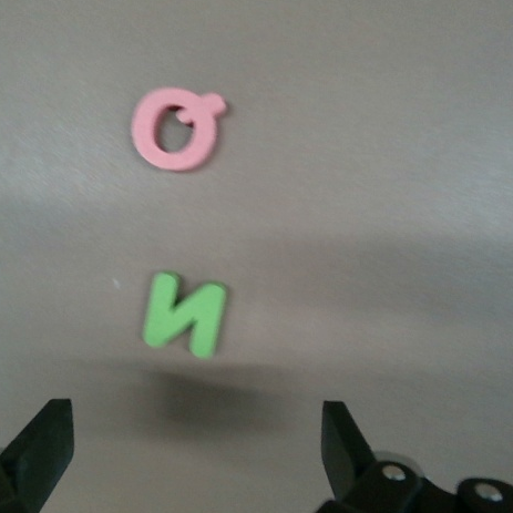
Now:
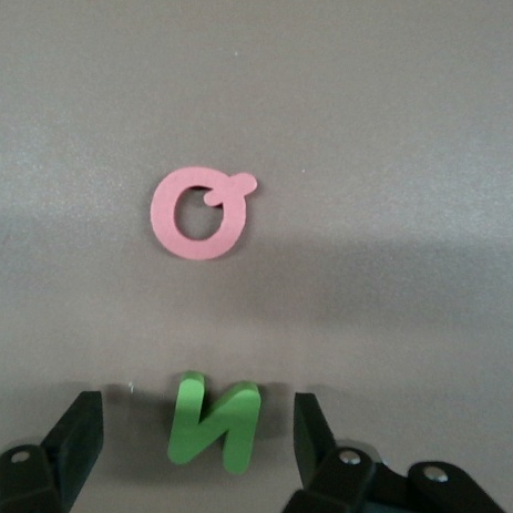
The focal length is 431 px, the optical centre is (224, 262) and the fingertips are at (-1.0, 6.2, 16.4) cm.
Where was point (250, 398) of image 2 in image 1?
[215, 292]
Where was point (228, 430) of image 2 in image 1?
[196, 320]
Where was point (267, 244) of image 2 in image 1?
[237, 160]
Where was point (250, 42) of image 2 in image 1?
out of view
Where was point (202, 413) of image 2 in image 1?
[174, 304]
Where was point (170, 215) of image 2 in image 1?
[148, 130]
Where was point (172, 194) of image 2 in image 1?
[149, 111]
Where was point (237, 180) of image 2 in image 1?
[207, 100]
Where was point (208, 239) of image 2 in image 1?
[183, 153]
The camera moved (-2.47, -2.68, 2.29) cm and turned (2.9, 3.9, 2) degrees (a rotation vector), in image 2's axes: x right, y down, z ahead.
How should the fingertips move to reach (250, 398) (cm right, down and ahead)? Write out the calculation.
Same point in image 1: (215, 292)
Lens distortion: small
Corrected for the turn = (215, 292) rotated by (-2.9, -3.9, -2) degrees = (187, 315)
Parallax in y = 315 - 398 = -83 px
Pixels from centre = 315 - 262 = 53 px
Depth = (focal length * move down - pixels from centre * move ahead) / parallax = (431 * (-2.68) - 53 * 2.29) / (-83) = (-1155.08 - 121.37) / (-83) = -1276.45 / (-83) = 15.4 cm
Right of the camera = (x - centre x) * depth / focal length = (250 - 224) * 15.4 / 431 = 0.9 cm
Down from the camera = (y - centre y) * depth / focal length = (398 - 262) * 15.4 / 431 = 4.9 cm
From the fingertips = (right, down, depth) - fingertips = (0.9, 4.9, 15.4) - (-1.0, 6.2, 16.4) = (1.9, -1.3, -1.0) cm
Is that point where the fingertips would close? maybe
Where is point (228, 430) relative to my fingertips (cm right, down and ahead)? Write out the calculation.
Same point in image 1: (196, 320)
Lens distortion: small
Corrected for the turn = (196, 320) rotated by (-2.9, -3.9, -2) degrees = (168, 344)
Parallax in y = 344 - 430 = -86 px
Pixels from centre = 344 - 262 = 82 px
Depth = (focal length * move down - pixels from centre * move ahead) / parallax = (431 * (-2.68) - 82 * 2.29) / (-86) = (-1155.08 - 187.78) / (-86) = -1342.86 / (-86) = 15.6 cm
Right of the camera = (x - centre x) * depth / focal length = (228 - 224) * 15.6 / 431 = 0.1 cm
Down from the camera = (y - centre y) * depth / focal length = (430 - 262) * 15.6 / 431 = 6.1 cm
From the fingertips = (right, down, depth) - fingertips = (0.1, 6.1, 15.6) - (-1.0, 6.2, 16.4) = (1.1, -0.1, -0.8) cm
Is that point where the fingertips would close? yes
